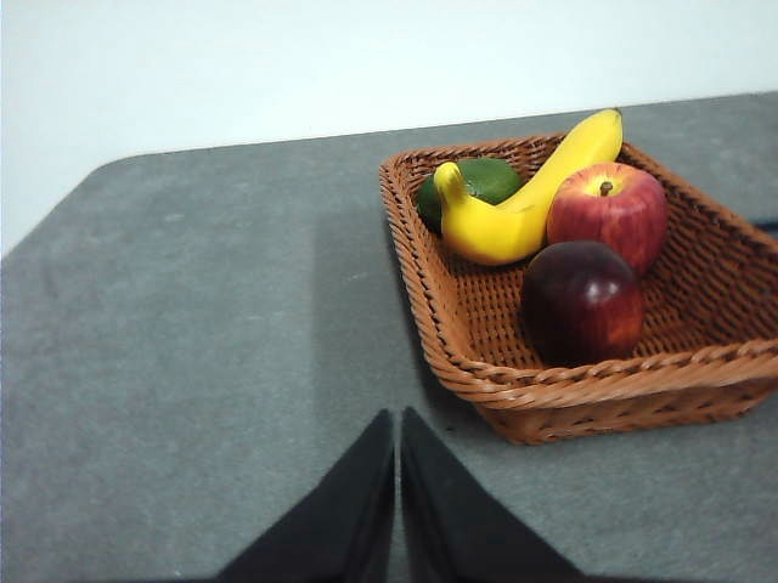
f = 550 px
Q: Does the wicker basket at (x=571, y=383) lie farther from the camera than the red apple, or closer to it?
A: closer
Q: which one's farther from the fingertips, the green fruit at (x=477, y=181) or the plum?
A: the green fruit
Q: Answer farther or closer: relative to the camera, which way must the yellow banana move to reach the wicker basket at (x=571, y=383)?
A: closer
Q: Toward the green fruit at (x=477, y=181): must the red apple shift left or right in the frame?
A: left
